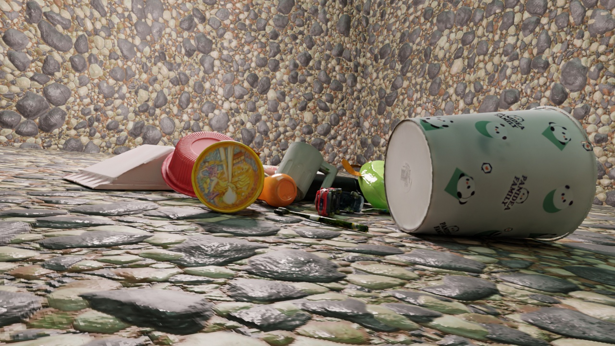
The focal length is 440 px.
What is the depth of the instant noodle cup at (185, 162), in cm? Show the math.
Edges: (215, 132), (176, 192)
Physical span across the line of sight ~ 15.1 cm
Span in pixels = sqrt((215 - 176)**2 + (192 - 132)**2) = 72 px
Distance from the camera = focal length * physical span / span in pixels = 440 * 15.1 / 72 = 92.3 cm
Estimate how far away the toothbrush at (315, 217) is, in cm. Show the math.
Edges: (274, 210), (368, 229)
Physical span across the line of sight ~ 15.5 cm
Span in pixels = sqrt((368 - 274)**2 + (229 - 210)**2) = 96 px
Distance from the camera = focal length * physical span / span in pixels = 440 * 15.5 / 96 = 71.0 cm
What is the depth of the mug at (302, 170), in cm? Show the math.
Edges: (288, 146), (330, 187)
Physical span across the line of sight ~ 12.7 cm
Span in pixels = sqrt((330 - 288)**2 + (187 - 146)**2) = 59 px
Distance from the camera = focal length * physical span / span in pixels = 440 * 12.7 / 59 = 94.7 cm
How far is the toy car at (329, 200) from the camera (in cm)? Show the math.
Edges: (328, 187), (328, 217)
Physical span across the line of sight ~ 5.5 cm
Span in pixels = 217 - 187 = 30 px
Distance from the camera = focal length * physical span / span in pixels = 440 * 5.5 / 30 = 80.7 cm
